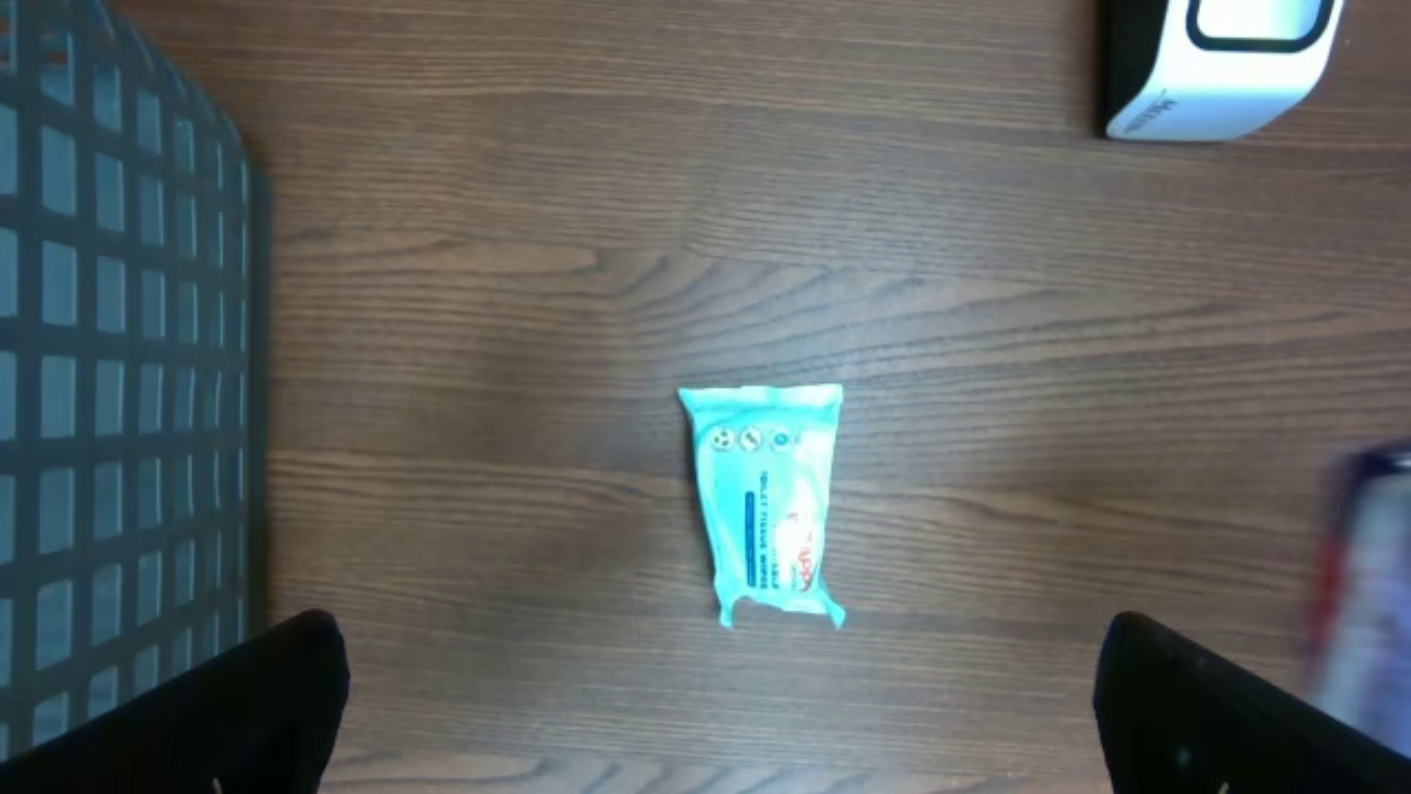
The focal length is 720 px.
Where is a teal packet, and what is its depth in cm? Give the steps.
Location: (770, 506)
Endpoints: (760, 387), (762, 603)
Apparent size = sqrt((762 - 760)^2 + (603 - 387)^2) = 216 px
True size ≈ 11.5 cm
Distance = focal length * true size / apparent size = 720 * 11.5 / 216 = 38.3 cm
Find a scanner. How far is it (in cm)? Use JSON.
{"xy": [1224, 69], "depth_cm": 35.3}
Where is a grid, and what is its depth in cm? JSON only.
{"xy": [111, 376], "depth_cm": 25.2}
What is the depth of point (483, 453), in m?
0.40
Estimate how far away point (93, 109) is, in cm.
24.5
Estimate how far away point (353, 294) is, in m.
0.40
